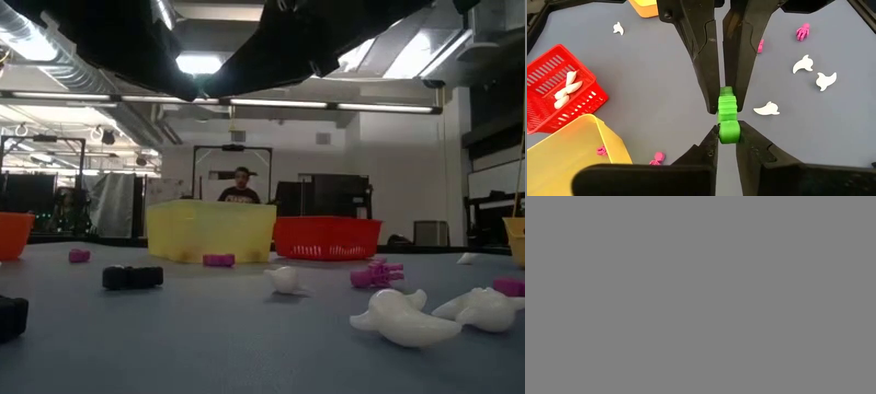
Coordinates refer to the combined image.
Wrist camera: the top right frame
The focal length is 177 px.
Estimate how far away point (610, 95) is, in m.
0.32
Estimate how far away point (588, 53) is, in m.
0.39
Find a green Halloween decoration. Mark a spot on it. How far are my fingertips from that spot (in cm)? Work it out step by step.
Where the fingertips would meet: at (719, 130), depth ≈ 11.0 cm
Green Halloween decoration: at (727, 116), depth ≈ 9.9 cm
Ahead = object depth − fingertip depth = 9.9 − 11.0 = -1.1 cm
Right of the fingertips ≈ 0.3 cm
Down from the fingertips ≈ -1.0 cm
Straight-line distance = √(ahead² + right² + down²) = √((-1.1)² + 0.3² + (-1.0)²) = 1.5 cm
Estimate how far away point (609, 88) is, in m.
0.33
